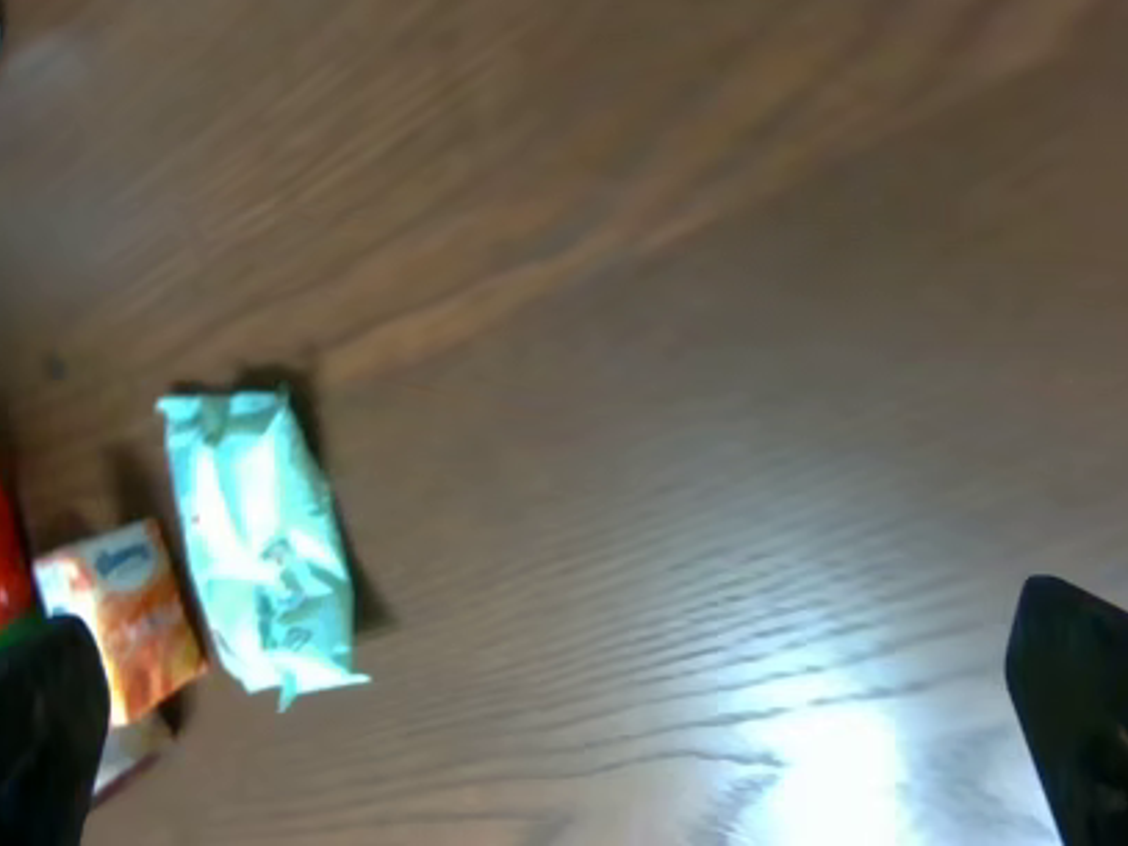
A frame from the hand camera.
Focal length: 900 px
The longest side of the pale green packet located at 248,481 is approximately 0.12 m.
The pale green packet located at 248,481 appears at a camera distance of 0.35 m.
